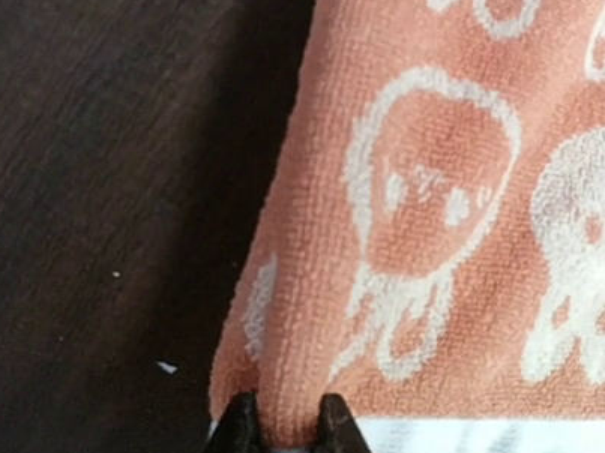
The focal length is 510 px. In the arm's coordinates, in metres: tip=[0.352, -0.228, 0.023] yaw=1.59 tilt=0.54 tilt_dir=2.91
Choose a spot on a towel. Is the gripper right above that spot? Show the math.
Towel: pixel (473, 233)
Where the gripper would land: (287, 416)
Error right in the picture ≈ 0.041 m
Error up in the picture ≈ 0.037 m
Picture right, in the arm's axes = (cos(yaw), sin(yaw)) = (cos(1.59), sin(1.59)) = (-0.019, 1.000)
Picture up, in the arm's axes = (-sin(yaw), cos(yaw)) = (-1.000, -0.019)
Move = error right × picture right + error up × picture up = 0.041 × (-0.019, 1.000) + 0.037 × (-1.000, -0.019) = (-0.038, 0.040) m
New position = tip + move = (0.352, -0.228) + (-0.038, 0.040) = (0.314, -0.188) m
Distance to move = √((-0.038)² + 0.040²) = 0.055 m
Lined up (within 0.02 m)? 0.055 ≥ 0.02, so no
